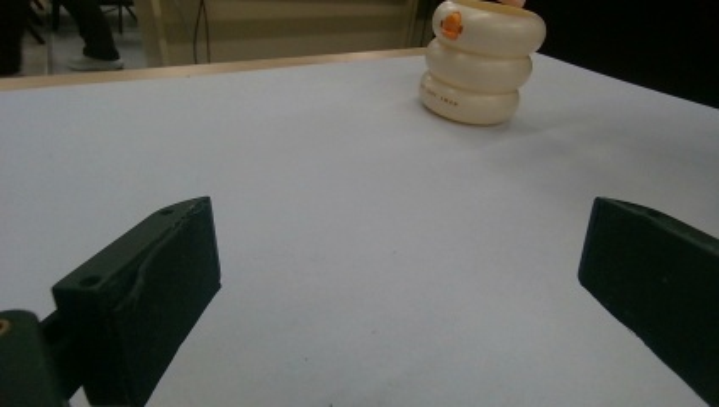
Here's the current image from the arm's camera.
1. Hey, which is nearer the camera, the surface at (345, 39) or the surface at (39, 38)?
surface at (345, 39)
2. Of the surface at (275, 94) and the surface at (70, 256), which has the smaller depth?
surface at (70, 256)
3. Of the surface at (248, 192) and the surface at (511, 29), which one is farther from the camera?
surface at (511, 29)
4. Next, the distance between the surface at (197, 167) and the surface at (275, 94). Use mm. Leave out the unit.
150
